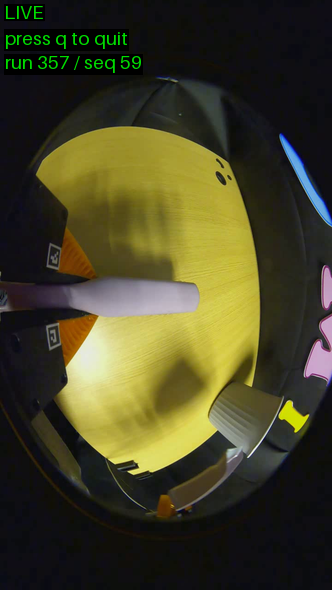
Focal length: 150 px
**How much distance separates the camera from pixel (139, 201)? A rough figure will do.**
16 cm.

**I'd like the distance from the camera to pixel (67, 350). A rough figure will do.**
8 cm.

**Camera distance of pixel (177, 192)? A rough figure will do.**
19 cm.

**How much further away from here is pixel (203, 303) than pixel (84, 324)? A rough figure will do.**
11 cm.

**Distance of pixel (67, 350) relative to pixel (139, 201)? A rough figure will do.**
19 cm.

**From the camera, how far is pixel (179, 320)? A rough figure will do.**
20 cm.

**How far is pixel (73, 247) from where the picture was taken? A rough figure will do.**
8 cm.

